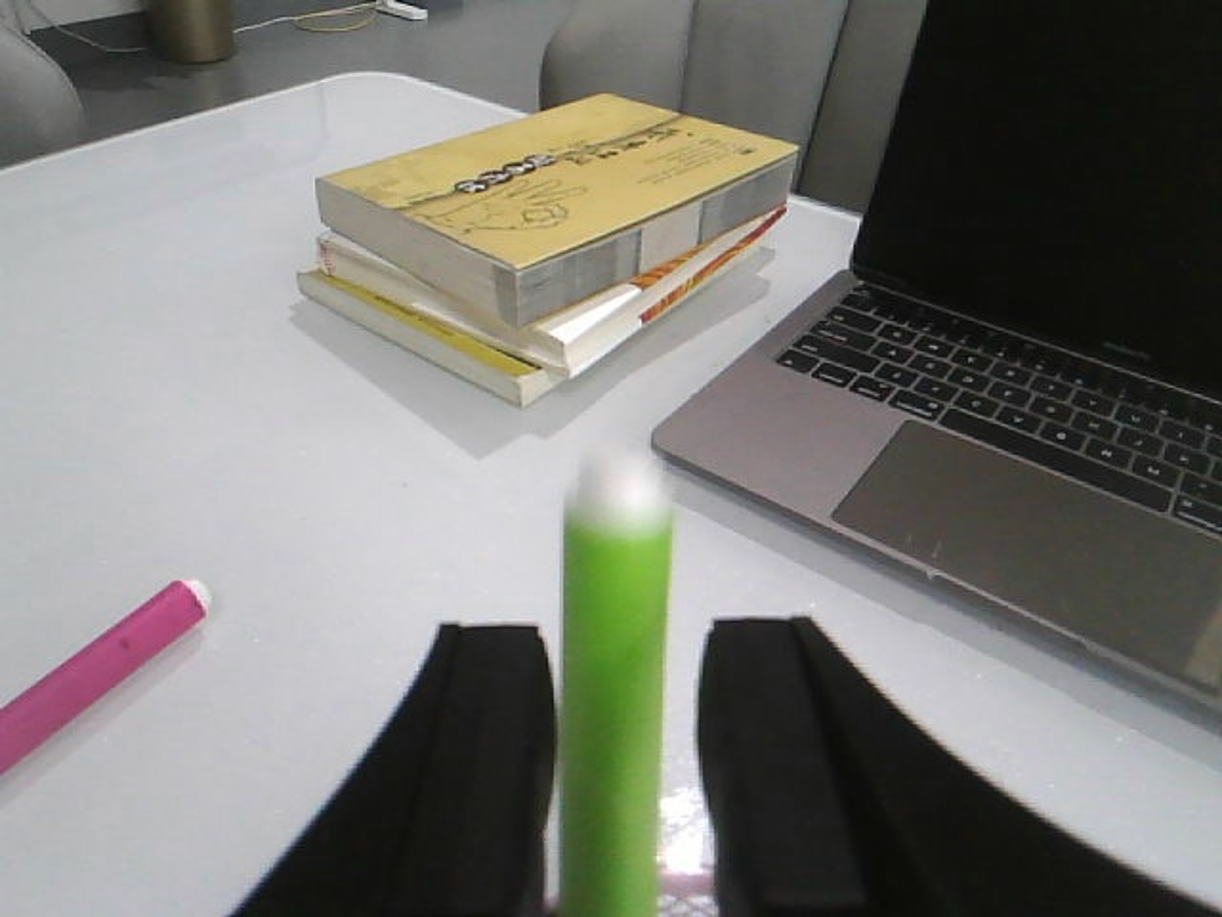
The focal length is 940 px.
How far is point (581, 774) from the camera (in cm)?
11.2
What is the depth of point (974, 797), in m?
0.077
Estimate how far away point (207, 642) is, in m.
0.313
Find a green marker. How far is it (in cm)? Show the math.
Position in the image: (617, 514)
Opposite edges: (563, 683), (662, 687)
Size in the image = √((662 − 563)² + (687 − 683)²) = 99 px
Actual size ≈ 1.2 cm
Depth = focal length × actual size ÷ size in the image = 940 × 1.2 ÷ 99 = 11.4 cm
